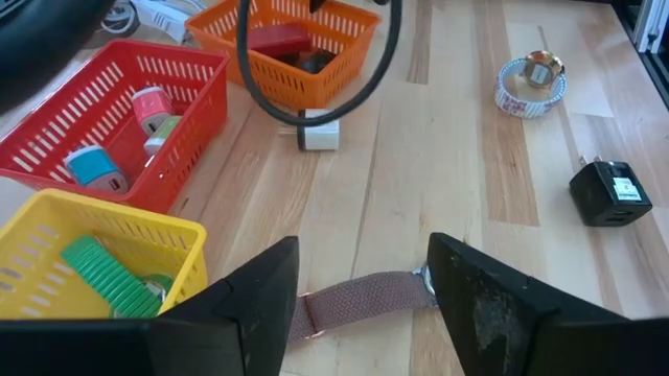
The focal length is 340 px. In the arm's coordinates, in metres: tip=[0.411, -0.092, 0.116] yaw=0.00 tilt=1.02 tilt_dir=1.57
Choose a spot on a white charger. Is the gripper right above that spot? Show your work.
White charger: at (319, 134)
Going straight down, the gripper lands at: (353, 348)
Offset right in the image ≈ -0.024 m
Offset up in the image ≈ 0.154 m
Image right, in the arm's axes = (cos(yaw), sin(yaw)) = (cos(0.00), sin(0.00)) = (1.000, 0.000)
Image up, in the arm's axes = (-sin(yaw), cos(yaw)) = (0.000, 1.000)
Move = offset right × image right + offset up × image up = -0.024 × (1.000, 0.000) + 0.154 × (0.000, 1.000) = (-0.024, 0.154) m
New position = tip + move = (0.411, -0.092) + (-0.024, 0.154) = (0.387, 0.062) m
Length of the move = √((-0.024)² + 0.154²) = 0.156 m
Lined up (within 0.02 m)? 0.156 ≥ 0.02, so no
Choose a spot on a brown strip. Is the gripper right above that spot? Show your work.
Brown strip: at (366, 298)
Going straight down, the gripper lands at: (353, 348)
Offset right in the image ≈ 0.008 m
Offset up in the image ≈ 0.024 m
Image right, in the arm's axes = (cos(yaw), sin(yaw)) = (cos(0.00), sin(0.00)) = (1.000, 0.000)
Image up, in the arm's axes = (-sin(yaw), cos(yaw)) = (0.000, 1.000)
Move = offset right × image right + offset up × image up = 0.008 × (1.000, 0.000) + 0.024 × (0.000, 1.000) = (0.008, 0.024) m
New position = tip + move = (0.411, -0.092) + (0.008, 0.024) = (0.419, -0.068) m
Length of the move = √(0.008² + 0.024²) = 0.025 m
Lined up (within 0.02 m)? 0.025 ≥ 0.02, so no
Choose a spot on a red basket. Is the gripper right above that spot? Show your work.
Red basket: at (95, 95)
Going straight down, the gripper lands at: (353, 348)
Offset right in the image ≈ -0.213 m
Offset up in the image ≈ 0.185 m
Image right, in the arm's axes = (cos(yaw), sin(yaw)) = (cos(0.00), sin(0.00)) = (1.000, 0.000)
Image up, in the arm's axes = (-sin(yaw), cos(yaw)) = (0.000, 1.000)
Move = offset right × image right + offset up × image up = -0.213 × (1.000, 0.000) + 0.185 × (0.000, 1.000) = (-0.213, 0.185) m
New position = tip + move = (0.411, -0.092) + (-0.213, 0.185) = (0.198, 0.093) m
Length of the move = √((-0.213)² + 0.185²) = 0.282 m
Lined up (within 0.02 m)? 0.282 ≥ 0.02, so no
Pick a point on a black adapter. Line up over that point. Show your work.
Black adapter: at (606, 193)
Going straight down, the gripper lands at: (353, 348)
Offset right in the image ≈ 0.177 m
Offset up in the image ≈ 0.091 m
Image right, in the arm's axes = (cos(yaw), sin(yaw)) = (cos(0.00), sin(0.00)) = (1.000, 0.000)
Image up, in the arm's axes = (-sin(yaw), cos(yaw)) = (0.000, 1.000)
Move = offset right × image right + offset up × image up = 0.177 × (1.000, 0.000) + 0.091 × (0.000, 1.000) = (0.177, 0.091) m
New position = tip + move = (0.411, -0.092) + (0.177, 0.091) = (0.588, -0.001) m
Length of the move = √(0.177² + 0.091²) = 0.199 m
Already lined up (within 0.02 m)? 0.199 ≥ 0.02, so no
